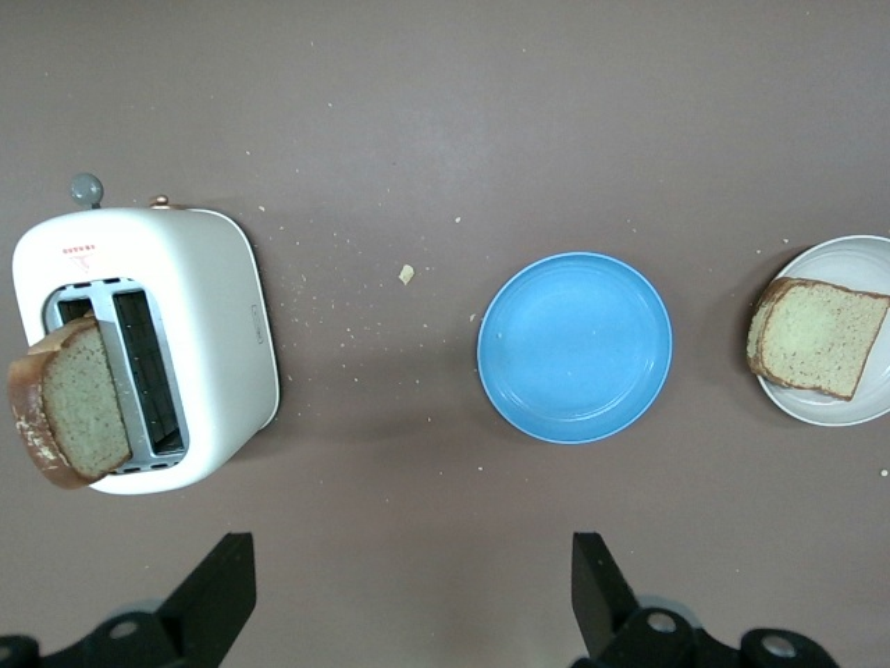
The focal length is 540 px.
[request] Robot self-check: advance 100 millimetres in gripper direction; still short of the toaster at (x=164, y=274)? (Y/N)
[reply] Y.
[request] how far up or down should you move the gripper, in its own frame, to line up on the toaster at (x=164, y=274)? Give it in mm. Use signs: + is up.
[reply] 90
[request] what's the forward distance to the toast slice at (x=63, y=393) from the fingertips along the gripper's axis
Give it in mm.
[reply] 190
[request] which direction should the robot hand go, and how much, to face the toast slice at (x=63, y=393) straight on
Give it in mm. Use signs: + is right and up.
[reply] (-246, 10)
